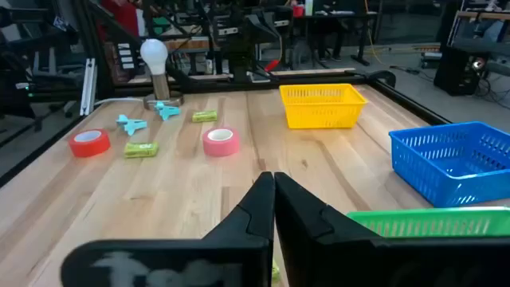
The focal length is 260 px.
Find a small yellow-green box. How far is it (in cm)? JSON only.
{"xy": [135, 150], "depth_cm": 43.0}
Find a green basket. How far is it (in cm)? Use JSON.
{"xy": [468, 222], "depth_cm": 23.0}
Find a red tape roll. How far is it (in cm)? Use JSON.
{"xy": [89, 143], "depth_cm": 43.4}
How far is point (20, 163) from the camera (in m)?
0.419
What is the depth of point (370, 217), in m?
0.229
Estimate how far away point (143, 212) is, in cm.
32.1
